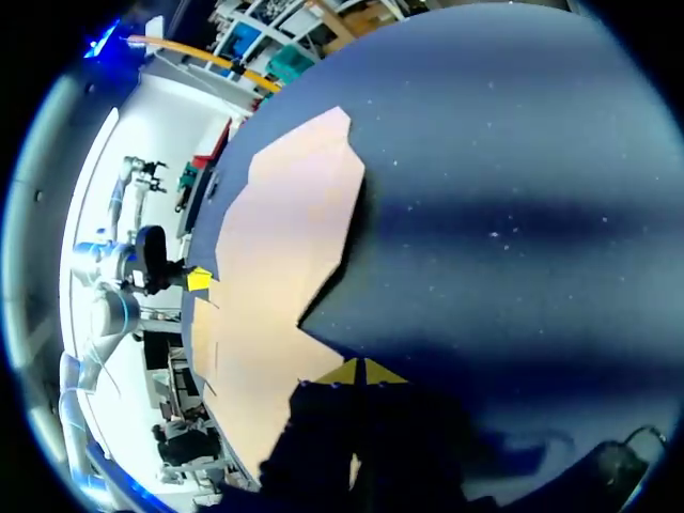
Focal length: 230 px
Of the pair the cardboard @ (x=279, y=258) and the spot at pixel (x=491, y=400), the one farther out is the cardboard @ (x=279, y=258).
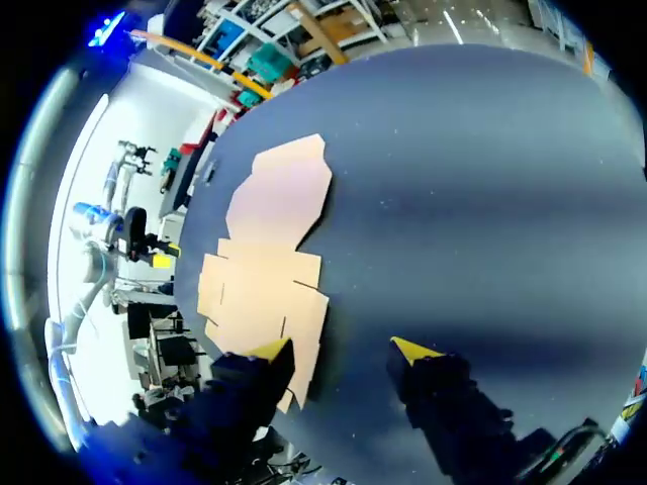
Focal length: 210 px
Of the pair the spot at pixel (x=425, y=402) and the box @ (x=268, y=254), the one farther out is the box @ (x=268, y=254).
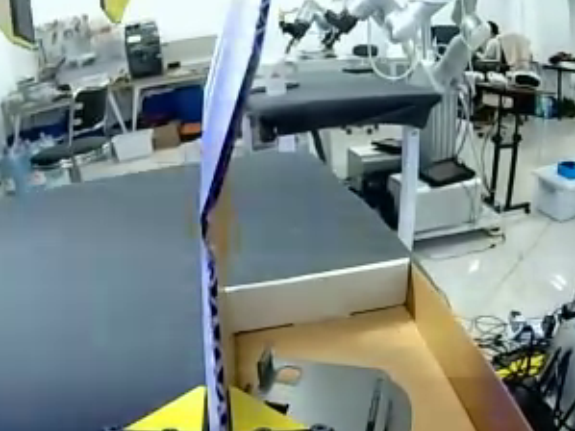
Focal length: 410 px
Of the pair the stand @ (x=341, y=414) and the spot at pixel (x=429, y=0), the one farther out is the spot at pixel (x=429, y=0).
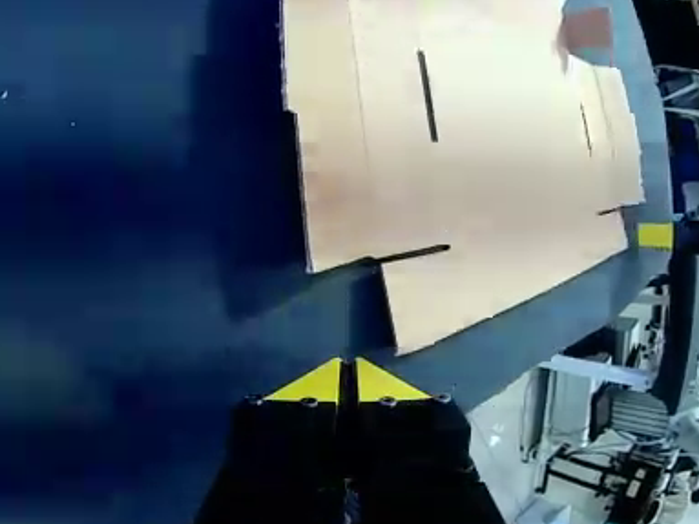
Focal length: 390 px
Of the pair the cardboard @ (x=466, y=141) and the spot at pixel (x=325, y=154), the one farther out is the cardboard @ (x=466, y=141).
